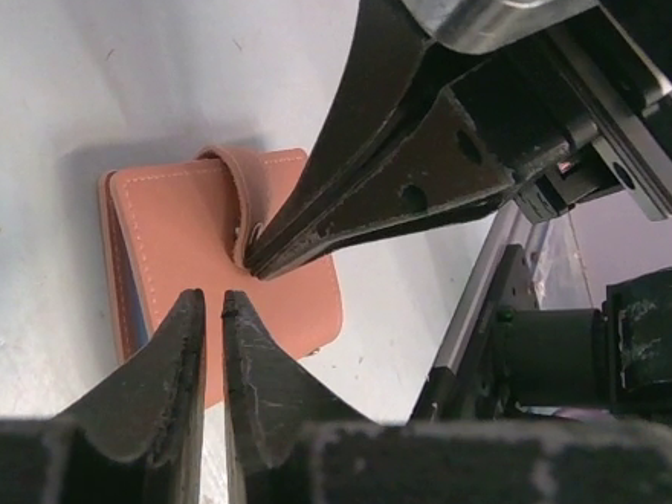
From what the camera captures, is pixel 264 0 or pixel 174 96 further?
pixel 264 0

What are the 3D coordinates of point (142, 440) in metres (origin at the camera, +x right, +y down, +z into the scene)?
(-0.020, 0.020, 0.068)

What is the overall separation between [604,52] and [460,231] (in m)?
0.335

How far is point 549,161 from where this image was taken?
122 mm

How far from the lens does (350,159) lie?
0.550 feet

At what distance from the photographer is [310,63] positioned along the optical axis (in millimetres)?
303

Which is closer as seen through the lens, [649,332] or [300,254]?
[300,254]

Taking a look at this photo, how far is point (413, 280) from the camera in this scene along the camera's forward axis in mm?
379

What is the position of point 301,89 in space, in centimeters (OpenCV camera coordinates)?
(-1.6, -7.3, 29.4)

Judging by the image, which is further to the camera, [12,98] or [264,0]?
[264,0]

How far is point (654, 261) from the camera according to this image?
740 millimetres

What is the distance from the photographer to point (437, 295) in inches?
16.08

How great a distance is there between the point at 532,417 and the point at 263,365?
0.391 meters

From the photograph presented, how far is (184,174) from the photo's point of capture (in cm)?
19.8

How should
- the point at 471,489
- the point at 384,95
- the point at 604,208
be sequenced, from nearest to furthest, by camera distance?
the point at 471,489 < the point at 384,95 < the point at 604,208

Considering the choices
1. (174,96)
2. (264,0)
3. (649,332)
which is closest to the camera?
(174,96)

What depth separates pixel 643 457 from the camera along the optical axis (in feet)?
0.118

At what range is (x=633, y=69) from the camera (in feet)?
0.386

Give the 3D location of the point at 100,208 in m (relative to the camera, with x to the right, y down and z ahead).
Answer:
(-0.070, -0.013, 0.185)

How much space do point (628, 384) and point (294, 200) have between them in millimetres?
286

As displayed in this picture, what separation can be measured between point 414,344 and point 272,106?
16.4 cm

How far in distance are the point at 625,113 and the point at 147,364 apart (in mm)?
92

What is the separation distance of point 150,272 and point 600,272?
2.219ft
